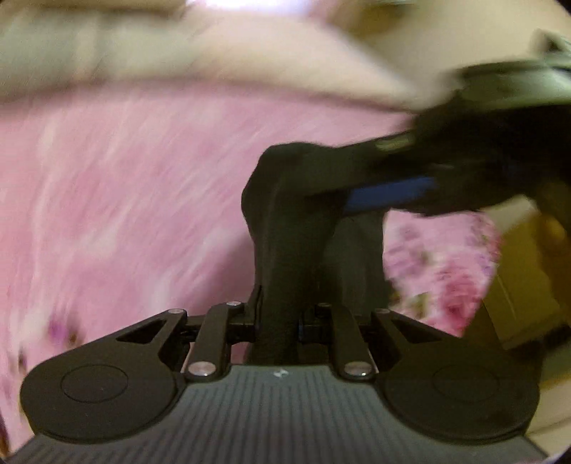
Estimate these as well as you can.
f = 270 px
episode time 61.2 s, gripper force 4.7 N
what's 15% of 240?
36
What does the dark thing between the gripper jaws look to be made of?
fabric, probably
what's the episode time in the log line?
The episode time is 61.2 s.
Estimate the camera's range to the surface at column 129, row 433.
About 0.036 meters from the camera.
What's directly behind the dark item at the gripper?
pink floral fabric
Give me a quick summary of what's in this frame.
A blurry close-up of a dark cloth-like item at the black gripper's jaws, with a pink floral fabric surface behind it and another dark shape reaching in from the right.
